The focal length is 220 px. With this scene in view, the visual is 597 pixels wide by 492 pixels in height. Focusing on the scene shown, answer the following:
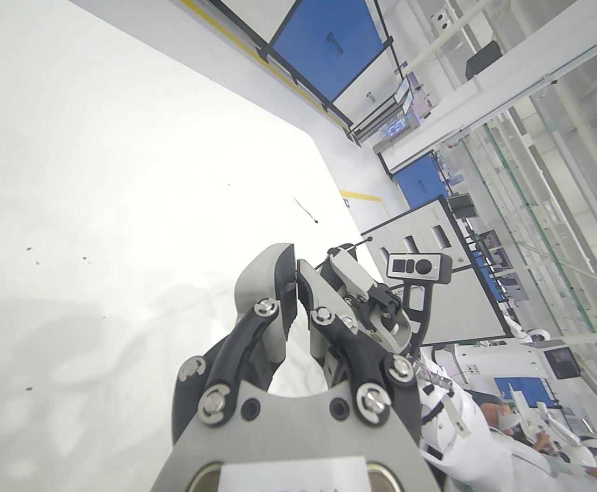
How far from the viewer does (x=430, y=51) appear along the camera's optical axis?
2.724 meters

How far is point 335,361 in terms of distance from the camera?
0.273 ft

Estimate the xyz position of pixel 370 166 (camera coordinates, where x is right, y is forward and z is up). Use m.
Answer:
(1.263, 3.454, 1.508)

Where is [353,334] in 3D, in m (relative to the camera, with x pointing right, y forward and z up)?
(0.024, 0.084, -0.029)

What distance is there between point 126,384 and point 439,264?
31.5 cm

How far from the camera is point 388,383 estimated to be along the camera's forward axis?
70mm

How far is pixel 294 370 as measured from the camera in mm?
288

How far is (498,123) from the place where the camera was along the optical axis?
9.971 feet

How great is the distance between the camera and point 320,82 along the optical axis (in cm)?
256.1

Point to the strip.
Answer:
(356, 244)

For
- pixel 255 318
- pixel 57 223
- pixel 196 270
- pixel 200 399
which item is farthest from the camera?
pixel 196 270

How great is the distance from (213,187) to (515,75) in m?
3.886

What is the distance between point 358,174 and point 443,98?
5.647 ft

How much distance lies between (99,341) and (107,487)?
99mm

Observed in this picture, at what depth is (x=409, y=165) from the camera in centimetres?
349.9

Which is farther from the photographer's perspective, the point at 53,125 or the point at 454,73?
the point at 454,73

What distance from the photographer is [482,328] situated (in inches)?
30.37
